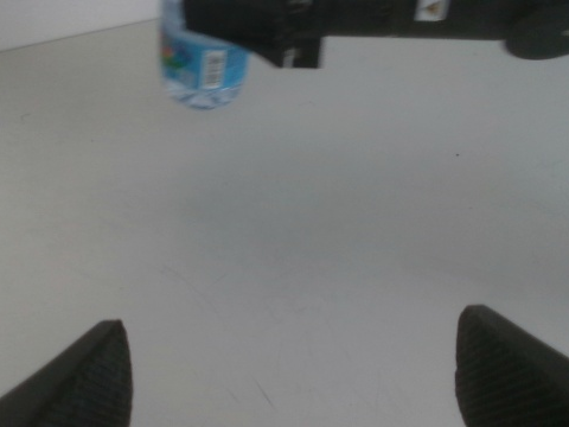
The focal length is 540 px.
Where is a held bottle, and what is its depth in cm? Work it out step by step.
Pixel: (200, 59)
Edge pixels: (160, 35), (236, 94)
Span in pixels = sqrt((236 - 160)**2 + (94 - 35)**2) = 96 px
True span ~ 6.4 cm
Depth = focal length * true span / span in pixels = 540 * 6.4 / 96 = 36.0 cm
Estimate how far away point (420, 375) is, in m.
0.364
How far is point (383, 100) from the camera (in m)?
0.571
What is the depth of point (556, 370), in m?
0.087
